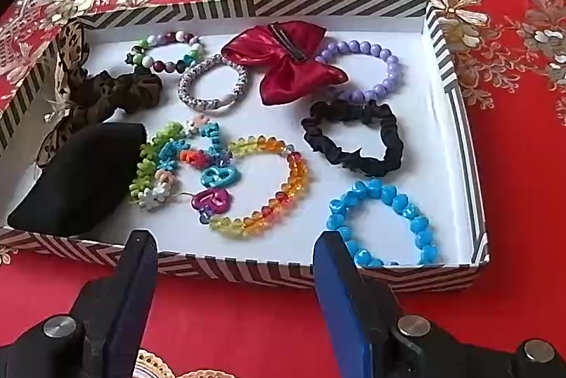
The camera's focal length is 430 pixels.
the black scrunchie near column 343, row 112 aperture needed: 2.5 inches
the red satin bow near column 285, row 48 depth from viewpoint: 12.5 inches
